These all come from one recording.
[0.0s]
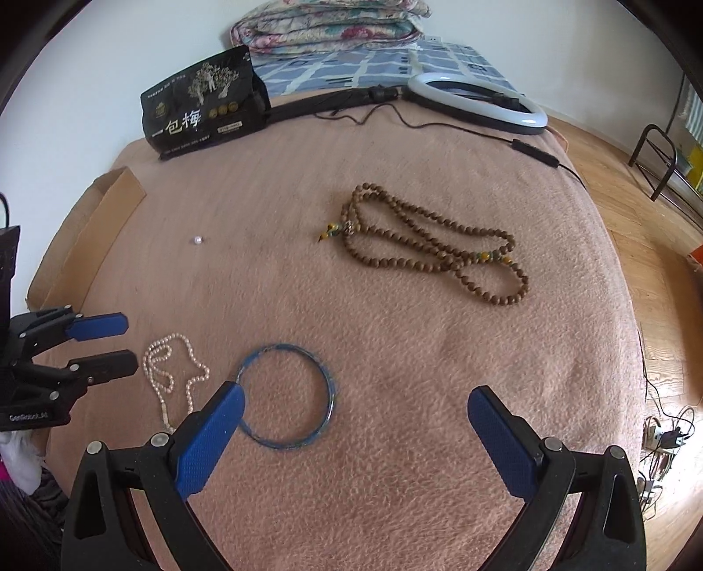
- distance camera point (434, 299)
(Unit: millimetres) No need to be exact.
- Roughly 180mm.
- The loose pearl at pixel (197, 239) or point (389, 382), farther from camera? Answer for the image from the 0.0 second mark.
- The loose pearl at pixel (197, 239).
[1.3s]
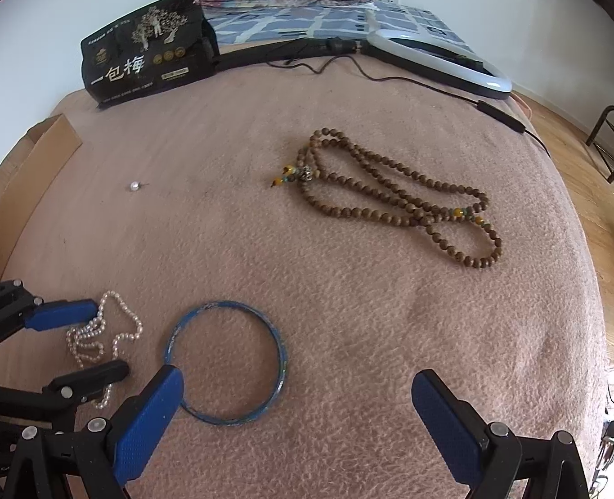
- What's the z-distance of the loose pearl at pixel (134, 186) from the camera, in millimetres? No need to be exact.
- Roughly 208mm.
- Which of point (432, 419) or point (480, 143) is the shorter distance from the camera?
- Point (432, 419).
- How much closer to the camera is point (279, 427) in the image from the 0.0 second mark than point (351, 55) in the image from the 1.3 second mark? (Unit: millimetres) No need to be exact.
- 187mm.
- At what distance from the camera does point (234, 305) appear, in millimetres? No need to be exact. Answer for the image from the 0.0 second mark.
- Roughly 195mm.
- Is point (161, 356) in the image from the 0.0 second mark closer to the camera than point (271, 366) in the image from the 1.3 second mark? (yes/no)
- No.
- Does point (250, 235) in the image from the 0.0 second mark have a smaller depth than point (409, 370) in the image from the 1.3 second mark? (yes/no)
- No.
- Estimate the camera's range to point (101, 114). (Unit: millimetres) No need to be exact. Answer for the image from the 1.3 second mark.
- Roughly 331mm.
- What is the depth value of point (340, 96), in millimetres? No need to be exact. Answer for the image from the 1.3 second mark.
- Roughly 266mm.
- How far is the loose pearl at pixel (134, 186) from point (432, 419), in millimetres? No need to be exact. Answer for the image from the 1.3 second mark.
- Roughly 265mm.
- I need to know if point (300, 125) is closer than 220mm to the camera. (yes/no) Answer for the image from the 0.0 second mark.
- No.
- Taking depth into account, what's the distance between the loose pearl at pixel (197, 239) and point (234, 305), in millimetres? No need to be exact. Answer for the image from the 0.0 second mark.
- Roughly 98mm.
